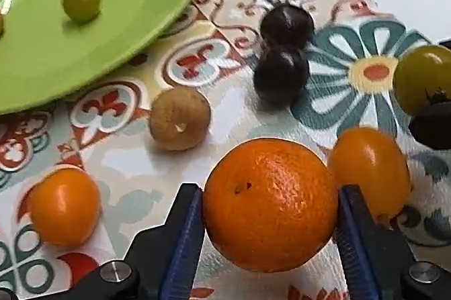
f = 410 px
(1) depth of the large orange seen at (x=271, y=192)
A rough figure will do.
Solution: The large orange seen at (x=271, y=192) sits about 11 centimetres away.
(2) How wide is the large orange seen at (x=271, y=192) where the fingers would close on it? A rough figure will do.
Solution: It measures about 4 centimetres.
